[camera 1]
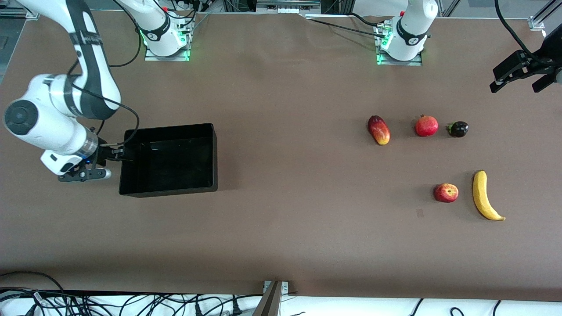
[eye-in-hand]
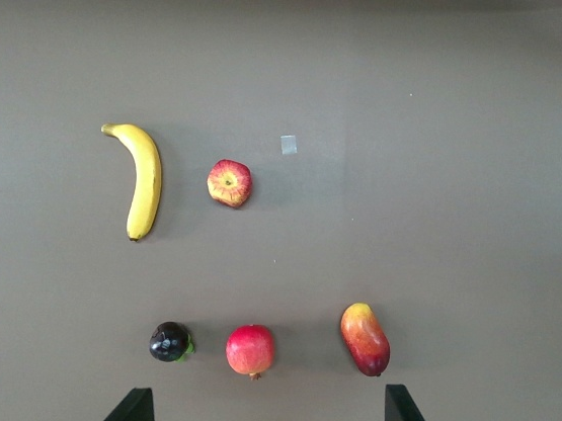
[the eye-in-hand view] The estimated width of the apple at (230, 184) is 6.7 cm.
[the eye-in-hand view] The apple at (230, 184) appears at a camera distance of 58.8 cm.
